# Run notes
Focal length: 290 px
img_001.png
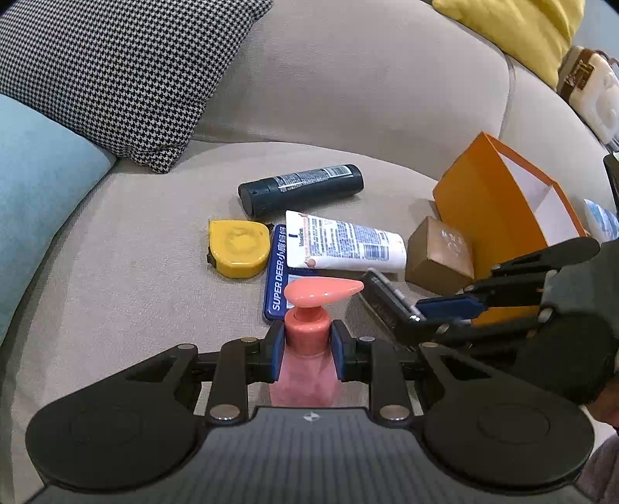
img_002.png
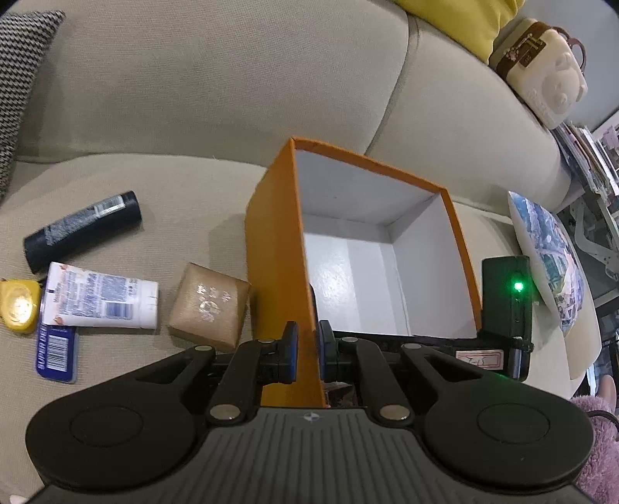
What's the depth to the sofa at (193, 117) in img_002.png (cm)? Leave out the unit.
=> 29.1
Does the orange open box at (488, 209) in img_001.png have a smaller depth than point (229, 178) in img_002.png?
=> Yes
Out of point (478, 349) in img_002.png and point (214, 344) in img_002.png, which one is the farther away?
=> point (214, 344) in img_002.png
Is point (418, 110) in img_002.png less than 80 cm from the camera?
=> Yes
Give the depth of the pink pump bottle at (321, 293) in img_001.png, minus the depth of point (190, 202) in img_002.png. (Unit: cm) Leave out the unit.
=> -15.7
